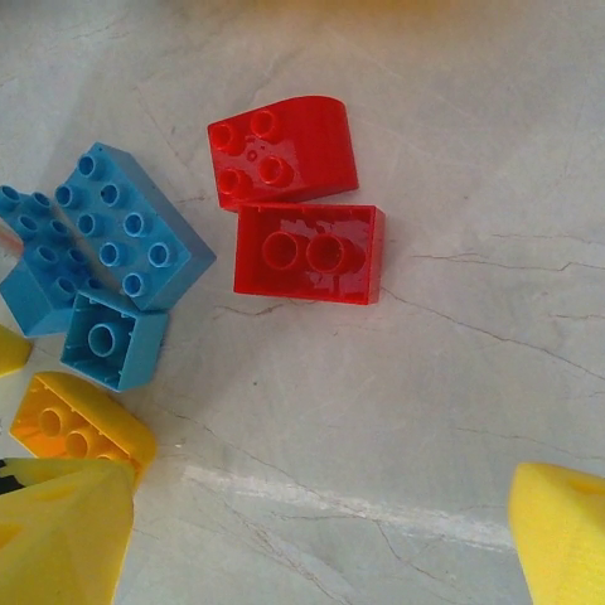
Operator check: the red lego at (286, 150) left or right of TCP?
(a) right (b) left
(b) left
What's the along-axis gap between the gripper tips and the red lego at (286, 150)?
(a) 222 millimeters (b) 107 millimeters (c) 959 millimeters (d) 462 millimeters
(b) 107 millimeters
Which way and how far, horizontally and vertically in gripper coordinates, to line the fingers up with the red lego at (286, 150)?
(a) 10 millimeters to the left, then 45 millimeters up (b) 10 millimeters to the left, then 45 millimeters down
(a) 10 millimeters to the left, then 45 millimeters up
